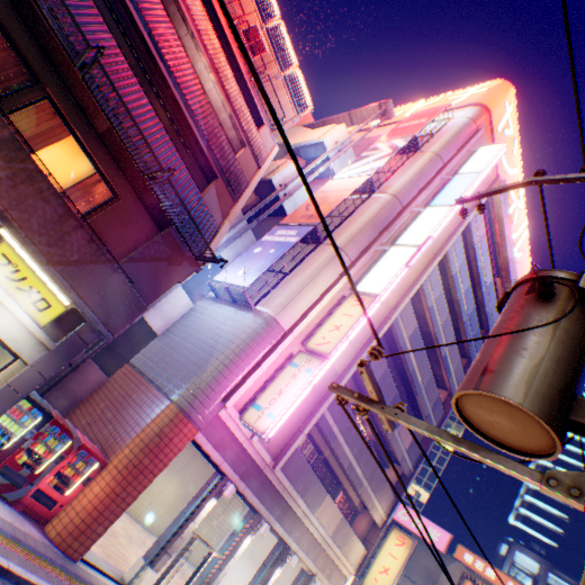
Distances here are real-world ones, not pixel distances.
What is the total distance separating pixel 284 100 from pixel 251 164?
281 inches

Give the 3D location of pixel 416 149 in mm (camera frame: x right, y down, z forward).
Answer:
(6904, -8082, 20473)

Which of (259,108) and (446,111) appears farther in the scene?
(446,111)

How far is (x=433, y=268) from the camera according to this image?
809 inches

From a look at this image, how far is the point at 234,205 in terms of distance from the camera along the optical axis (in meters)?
12.8

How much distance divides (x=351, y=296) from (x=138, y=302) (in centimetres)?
899

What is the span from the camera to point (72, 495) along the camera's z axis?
986 cm

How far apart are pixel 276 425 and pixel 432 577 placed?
77.8 feet

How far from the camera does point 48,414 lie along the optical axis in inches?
360

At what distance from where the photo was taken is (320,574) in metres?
17.6

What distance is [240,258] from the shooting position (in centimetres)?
1628

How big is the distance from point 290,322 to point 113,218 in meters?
7.21

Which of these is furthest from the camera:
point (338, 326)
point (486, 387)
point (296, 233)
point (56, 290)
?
point (296, 233)

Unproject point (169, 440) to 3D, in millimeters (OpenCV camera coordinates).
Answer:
(-3841, 4560, 11039)

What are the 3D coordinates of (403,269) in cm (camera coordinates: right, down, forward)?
(464, -101, 1557)

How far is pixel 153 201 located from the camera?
9.29 metres

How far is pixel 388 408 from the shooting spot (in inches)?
141

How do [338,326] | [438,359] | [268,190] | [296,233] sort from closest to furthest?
[338,326]
[296,233]
[268,190]
[438,359]

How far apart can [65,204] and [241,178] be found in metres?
7.32

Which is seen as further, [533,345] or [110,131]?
[110,131]

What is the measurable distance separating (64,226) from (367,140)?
23.9 metres

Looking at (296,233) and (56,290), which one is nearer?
(56,290)

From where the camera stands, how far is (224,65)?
47.9ft
